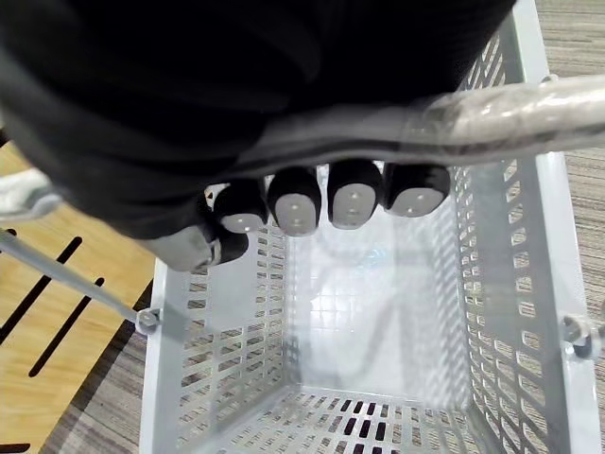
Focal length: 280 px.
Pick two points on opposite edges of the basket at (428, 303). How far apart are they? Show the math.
True size ≈ 24.4 cm
Edge pixels: (152, 303), (584, 303)
Apparent size = 584 - 152 = 432 px
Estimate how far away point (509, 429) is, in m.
0.195
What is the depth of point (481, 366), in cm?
25.0
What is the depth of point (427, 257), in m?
0.342
